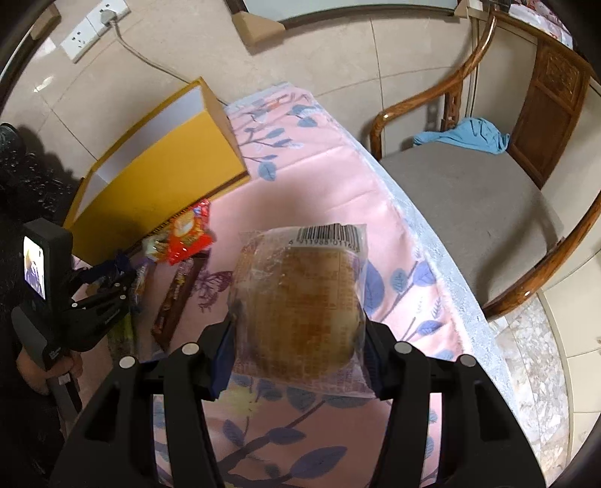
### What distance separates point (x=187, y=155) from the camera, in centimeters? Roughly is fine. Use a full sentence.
The z-distance from the camera to point (x=187, y=155) is 23 cm.

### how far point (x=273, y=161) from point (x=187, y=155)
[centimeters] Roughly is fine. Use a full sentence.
The direct distance between point (x=273, y=161) and point (x=187, y=155) works out to 12 cm.

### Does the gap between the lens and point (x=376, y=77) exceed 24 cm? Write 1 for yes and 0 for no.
1

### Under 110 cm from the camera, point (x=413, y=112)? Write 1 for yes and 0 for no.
1

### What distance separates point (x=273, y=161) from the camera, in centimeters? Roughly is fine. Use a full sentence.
Looking through the camera, point (x=273, y=161) is about 30 cm away.

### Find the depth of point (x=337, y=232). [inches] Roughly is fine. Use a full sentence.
The distance from the camera to point (x=337, y=232) is 4 in.

